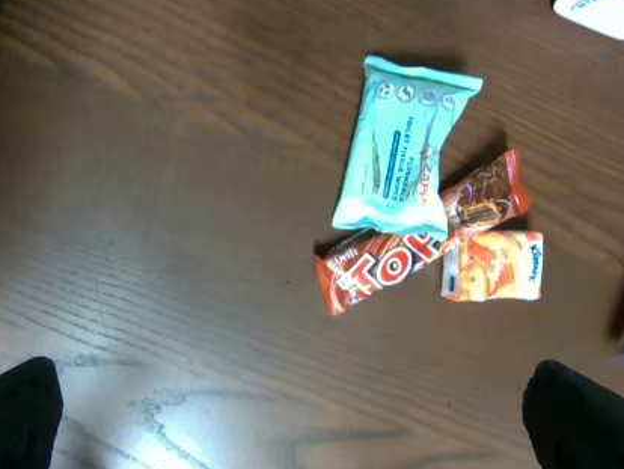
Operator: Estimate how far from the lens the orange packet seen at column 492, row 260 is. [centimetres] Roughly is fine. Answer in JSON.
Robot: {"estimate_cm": 37}
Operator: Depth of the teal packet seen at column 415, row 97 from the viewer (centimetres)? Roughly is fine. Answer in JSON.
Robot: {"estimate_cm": 35}
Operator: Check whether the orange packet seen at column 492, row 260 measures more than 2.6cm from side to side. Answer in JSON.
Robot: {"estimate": true}
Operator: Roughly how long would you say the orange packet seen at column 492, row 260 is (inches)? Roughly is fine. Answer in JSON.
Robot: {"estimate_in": 3}
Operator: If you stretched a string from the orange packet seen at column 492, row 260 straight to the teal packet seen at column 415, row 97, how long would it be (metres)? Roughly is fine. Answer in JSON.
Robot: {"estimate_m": 0.14}
